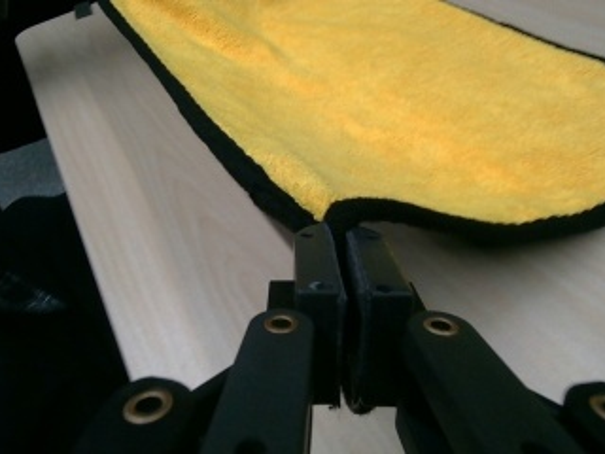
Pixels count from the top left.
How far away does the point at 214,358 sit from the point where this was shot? approximately 19.0 centimeters
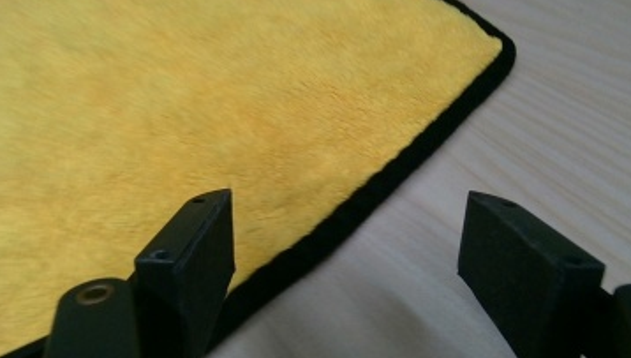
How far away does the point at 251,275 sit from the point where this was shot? approximately 12.3 centimeters
